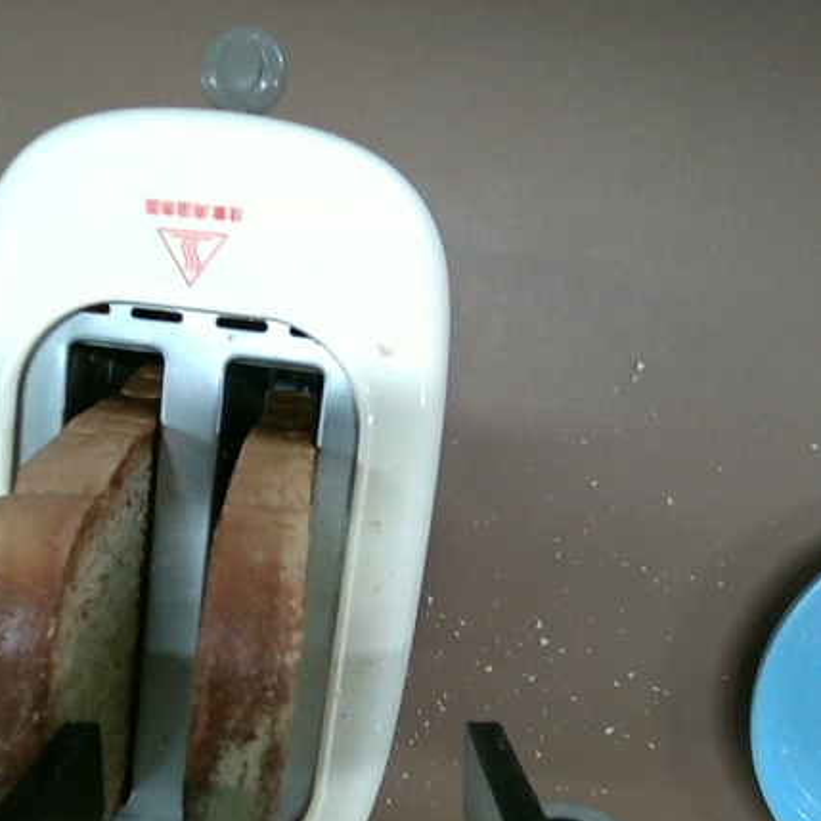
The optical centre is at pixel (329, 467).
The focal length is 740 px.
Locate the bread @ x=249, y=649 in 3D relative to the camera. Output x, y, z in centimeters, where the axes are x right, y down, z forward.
-1.4, 3.2, 13.0
